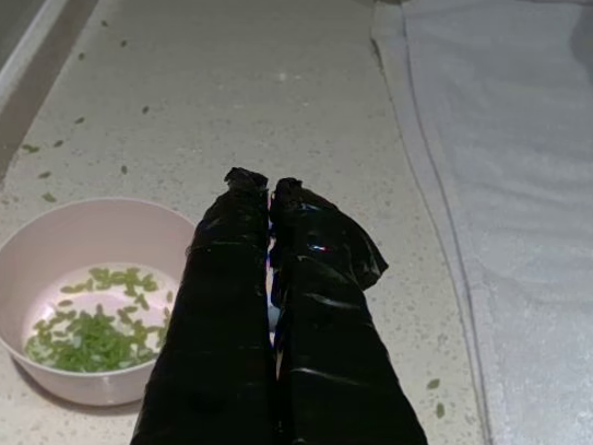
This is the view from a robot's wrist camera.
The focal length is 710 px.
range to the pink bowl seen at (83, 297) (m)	0.39
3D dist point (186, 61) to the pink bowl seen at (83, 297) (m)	0.26
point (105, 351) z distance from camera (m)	0.36
